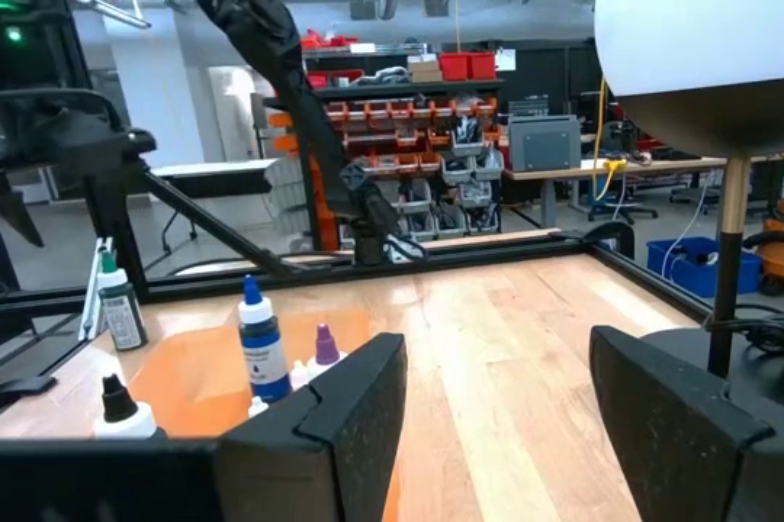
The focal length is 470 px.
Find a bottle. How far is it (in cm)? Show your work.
Pixel: (115, 290)
Edges: (106, 251), (131, 348)
Span in pixels = sqrt((131 - 106)^2 + (348 - 251)^2) = 100 px
Real span: about 12.0 cm
Depth = focal length * real span / span in pixels = 470 * 12.0 / 100 = 56.4 cm
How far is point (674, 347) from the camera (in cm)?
43.0
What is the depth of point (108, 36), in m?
4.195
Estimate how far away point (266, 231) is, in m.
3.359
